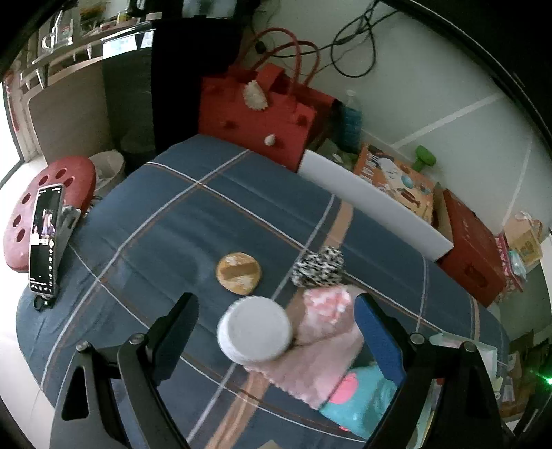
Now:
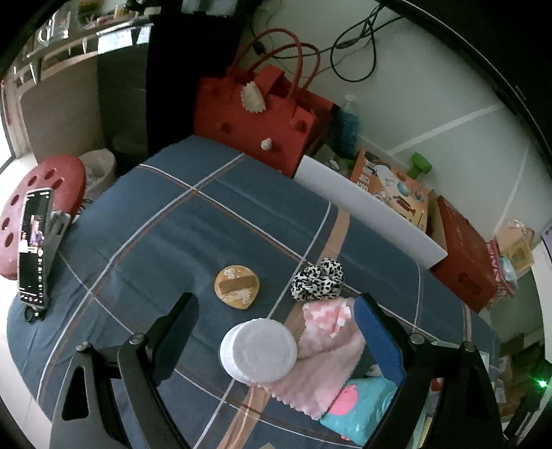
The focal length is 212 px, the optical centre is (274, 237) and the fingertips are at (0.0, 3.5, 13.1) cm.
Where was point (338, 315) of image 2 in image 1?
[339, 301]
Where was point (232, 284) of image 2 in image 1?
[234, 271]
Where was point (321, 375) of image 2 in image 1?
[321, 363]
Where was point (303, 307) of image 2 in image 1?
[304, 293]
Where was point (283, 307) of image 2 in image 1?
[284, 294]
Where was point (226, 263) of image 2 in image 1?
[229, 251]
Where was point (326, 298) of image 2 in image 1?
[327, 285]
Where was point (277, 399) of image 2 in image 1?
[275, 385]
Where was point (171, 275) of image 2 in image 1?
[175, 263]
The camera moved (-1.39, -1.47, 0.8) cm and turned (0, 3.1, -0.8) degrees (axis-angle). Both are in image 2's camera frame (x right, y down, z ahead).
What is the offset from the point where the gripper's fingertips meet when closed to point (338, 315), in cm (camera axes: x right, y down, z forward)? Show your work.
In image 1: (339, 301)
Lens distortion: too large to triangulate
Estimated depth ≈ 22.9 cm
Right of the camera ≈ 7.5 cm
Down from the camera ≈ 9.1 cm
Offset = (right, down, depth) − fingertips = (7.5, 9.1, 22.9) − (0.0, 3.5, 13.1) = (7.5, 5.6, 9.8) cm
Between the fingers? no
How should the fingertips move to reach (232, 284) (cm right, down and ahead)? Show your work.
In image 1: (234, 271)
Lens distortion: too large to triangulate
Estimated depth ≈ 23.8 cm
Right of the camera ≈ -4.9 cm
Down from the camera ≈ 5.5 cm
Offset = (right, down, depth) − fingertips = (-4.9, 5.5, 23.8) − (0.0, 3.5, 13.1) = (-4.9, 2.0, 10.7) cm
Between the fingers? no
